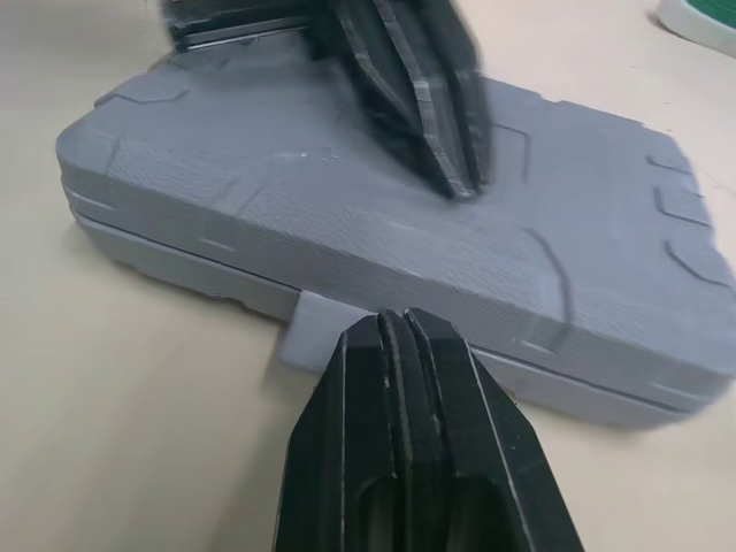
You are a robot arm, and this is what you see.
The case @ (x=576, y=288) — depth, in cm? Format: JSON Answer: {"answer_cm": 11}
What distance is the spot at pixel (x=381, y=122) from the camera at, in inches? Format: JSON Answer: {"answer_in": 5}
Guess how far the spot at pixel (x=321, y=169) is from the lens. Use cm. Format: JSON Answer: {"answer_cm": 11}
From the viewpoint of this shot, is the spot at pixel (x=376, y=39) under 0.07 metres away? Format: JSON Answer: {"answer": false}
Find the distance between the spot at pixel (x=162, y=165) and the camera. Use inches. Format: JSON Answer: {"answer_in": 4}
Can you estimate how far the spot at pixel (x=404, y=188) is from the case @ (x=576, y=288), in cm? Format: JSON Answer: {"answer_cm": 5}
